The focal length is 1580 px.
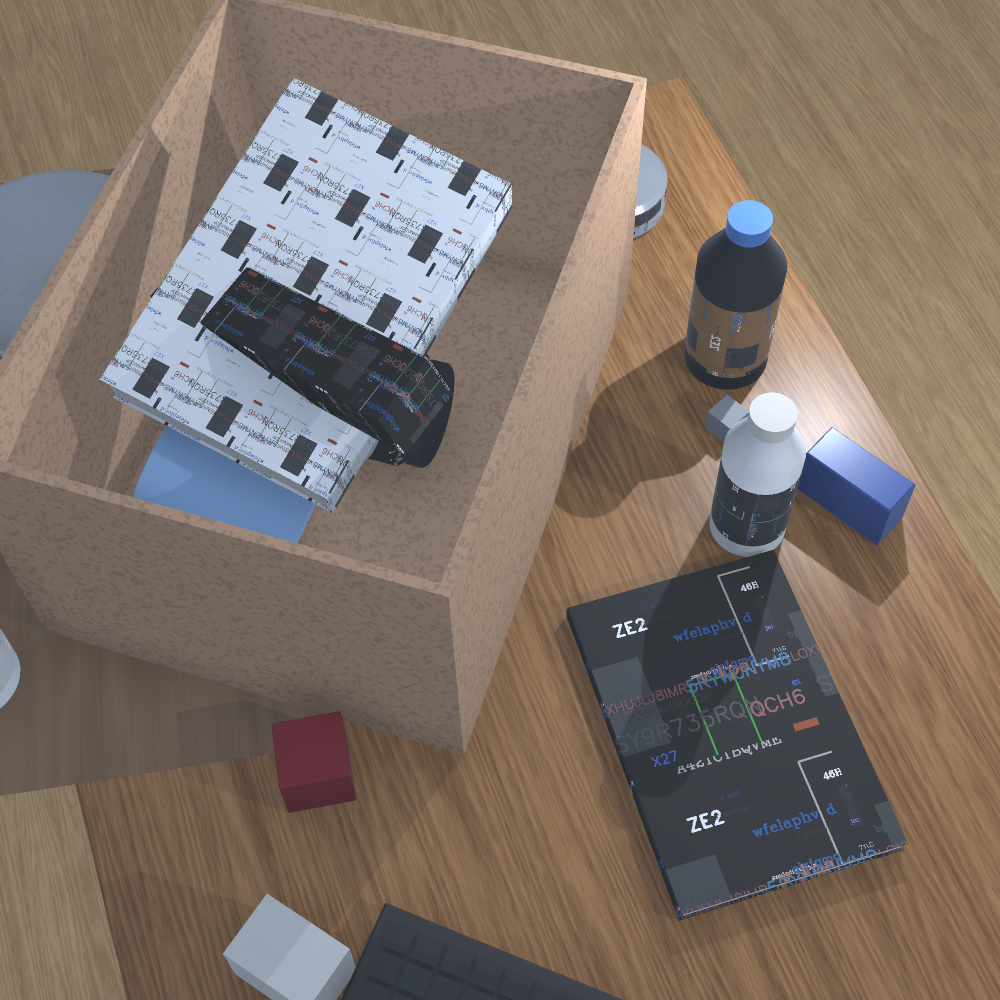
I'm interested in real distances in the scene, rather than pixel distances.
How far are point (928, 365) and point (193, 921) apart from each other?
49.35 inches

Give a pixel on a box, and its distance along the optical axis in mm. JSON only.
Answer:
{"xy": [330, 359], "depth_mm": 909}

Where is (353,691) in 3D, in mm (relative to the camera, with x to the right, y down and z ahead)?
(-92, 120, 988)

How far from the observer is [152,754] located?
1.02 meters

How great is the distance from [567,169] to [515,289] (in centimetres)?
12.9

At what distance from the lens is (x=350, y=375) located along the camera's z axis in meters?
0.90

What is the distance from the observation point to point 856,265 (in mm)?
1995

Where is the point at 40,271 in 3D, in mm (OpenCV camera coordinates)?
(-359, -178, 1231)

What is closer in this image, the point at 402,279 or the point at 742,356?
the point at 402,279

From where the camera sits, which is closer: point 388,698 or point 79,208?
point 388,698

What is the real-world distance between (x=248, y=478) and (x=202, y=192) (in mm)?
248

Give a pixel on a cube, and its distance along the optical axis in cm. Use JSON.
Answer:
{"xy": [724, 416], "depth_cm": 113.0}

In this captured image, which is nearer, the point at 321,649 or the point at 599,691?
the point at 321,649

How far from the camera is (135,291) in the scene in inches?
41.54

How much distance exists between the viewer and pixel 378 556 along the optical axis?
43.13 inches

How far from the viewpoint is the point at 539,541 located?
3.614 feet

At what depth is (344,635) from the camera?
91.9 cm

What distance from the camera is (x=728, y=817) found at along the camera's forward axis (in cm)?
98.4

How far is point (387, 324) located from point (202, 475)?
15.2 centimetres
